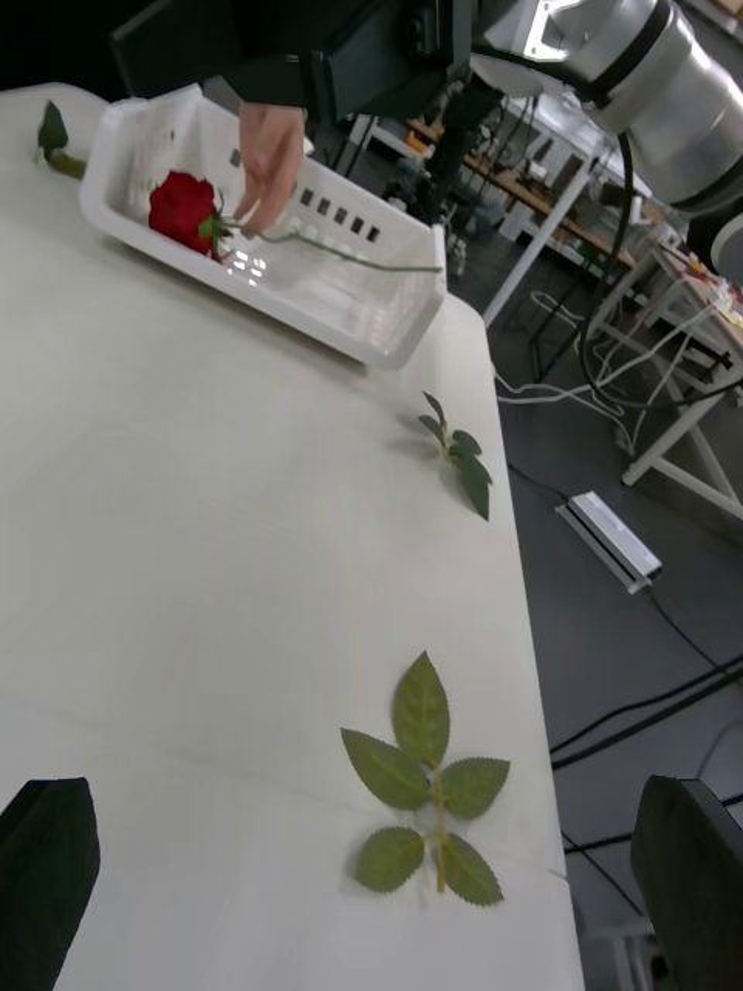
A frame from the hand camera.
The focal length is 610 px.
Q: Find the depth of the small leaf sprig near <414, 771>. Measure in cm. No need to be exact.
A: ~36 centimeters
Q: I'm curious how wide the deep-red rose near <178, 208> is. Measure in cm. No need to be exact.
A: ~6 centimeters
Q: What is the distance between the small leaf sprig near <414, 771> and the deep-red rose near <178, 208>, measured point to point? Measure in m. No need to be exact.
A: ~0.55 meters
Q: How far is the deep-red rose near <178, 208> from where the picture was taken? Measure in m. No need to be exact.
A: ~0.59 meters
